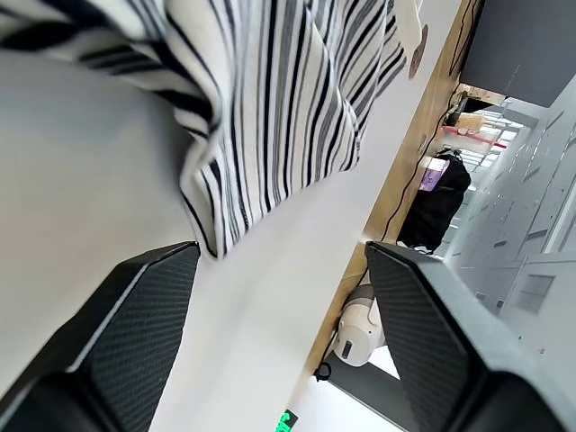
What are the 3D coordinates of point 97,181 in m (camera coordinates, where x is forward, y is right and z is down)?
(0.069, -0.047, -0.013)

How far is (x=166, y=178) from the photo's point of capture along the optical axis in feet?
0.281

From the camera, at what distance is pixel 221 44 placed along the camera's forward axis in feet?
0.227

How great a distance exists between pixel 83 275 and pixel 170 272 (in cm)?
2.2

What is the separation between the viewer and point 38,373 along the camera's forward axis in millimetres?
45

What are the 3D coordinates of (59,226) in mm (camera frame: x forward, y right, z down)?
(66, -54, -1)

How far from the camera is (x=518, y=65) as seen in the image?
0.639m

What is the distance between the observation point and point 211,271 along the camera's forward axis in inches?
4.97

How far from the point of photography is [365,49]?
0.142m

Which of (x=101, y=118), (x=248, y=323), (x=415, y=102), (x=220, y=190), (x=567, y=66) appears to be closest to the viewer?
(x=101, y=118)

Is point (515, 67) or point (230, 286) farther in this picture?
point (515, 67)

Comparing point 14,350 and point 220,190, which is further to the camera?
point 220,190

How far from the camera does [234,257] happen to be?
0.454 ft

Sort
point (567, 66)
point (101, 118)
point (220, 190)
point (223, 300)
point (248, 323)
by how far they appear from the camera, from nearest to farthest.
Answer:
point (101, 118), point (220, 190), point (223, 300), point (248, 323), point (567, 66)

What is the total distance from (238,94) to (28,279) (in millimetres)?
75

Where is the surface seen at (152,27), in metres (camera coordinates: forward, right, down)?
(0.056, -0.028, -0.042)

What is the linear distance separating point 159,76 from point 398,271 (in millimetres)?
80

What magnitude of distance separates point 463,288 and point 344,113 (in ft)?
0.338

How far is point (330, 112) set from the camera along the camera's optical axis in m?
0.129

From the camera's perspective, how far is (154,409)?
0.072 metres

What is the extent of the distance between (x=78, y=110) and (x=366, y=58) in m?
0.140

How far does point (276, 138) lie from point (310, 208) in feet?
0.293

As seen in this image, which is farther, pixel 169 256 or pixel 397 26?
pixel 397 26
